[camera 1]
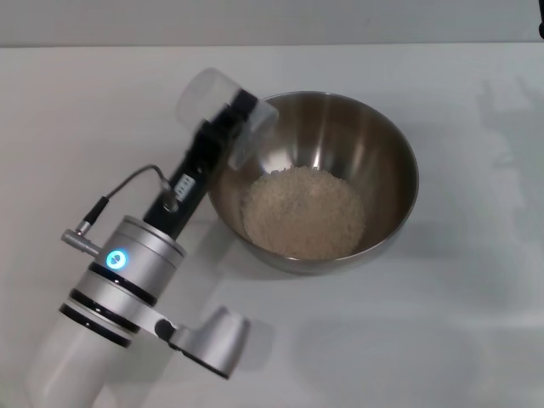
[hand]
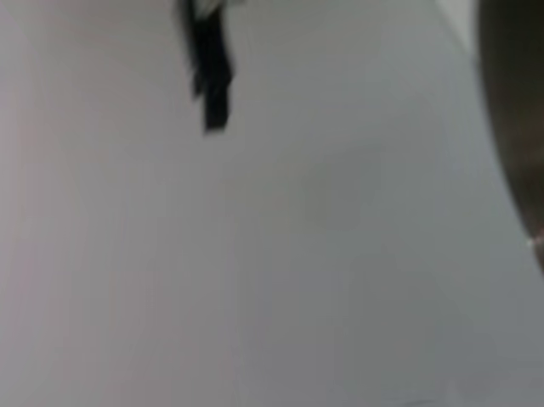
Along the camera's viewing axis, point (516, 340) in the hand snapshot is 0.388 m out.
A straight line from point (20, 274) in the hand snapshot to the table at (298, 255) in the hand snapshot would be 0.211 m long.
